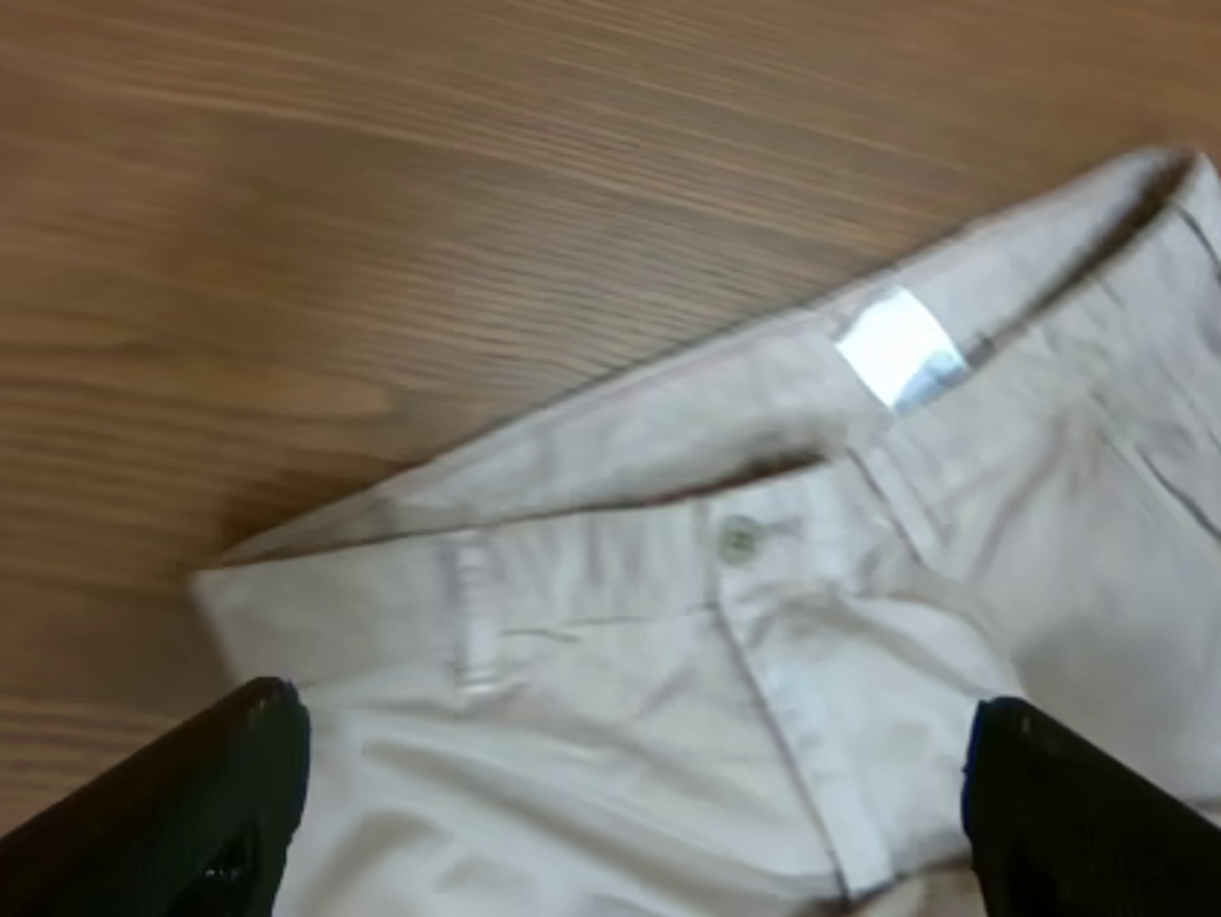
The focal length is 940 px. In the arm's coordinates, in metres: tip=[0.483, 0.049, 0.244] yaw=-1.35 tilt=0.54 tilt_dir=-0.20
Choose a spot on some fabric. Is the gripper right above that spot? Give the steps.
Fabric: at (649, 632)
Where the gripper would land: (473, 512)
Offset right in the image ≈ 0.062 m
Offset up in the image ≈ -0.043 m
Image right, in the arm's axes = (cos(yaw), sin(yaw)) = (cos(-1.35), sin(-1.35)) = (0.219, -0.976)
Image up, in the arm's axes = (-sin(yaw), cos(yaw)) = (0.976, 0.219)
Move = offset right × image right + offset up × image up = 0.062 × (0.219, -0.976) + (-0.043) × (0.976, 0.219) = (-0.028, -0.070) m
Goal = tip + move = (0.483, 0.049) + (-0.028, -0.070) = (0.455, -0.021) m
Length of the move = √((-0.028)² + (-0.070)²) = 0.075 m
Lined up (within 0.02 m)? 0.075 ≥ 0.02, so no
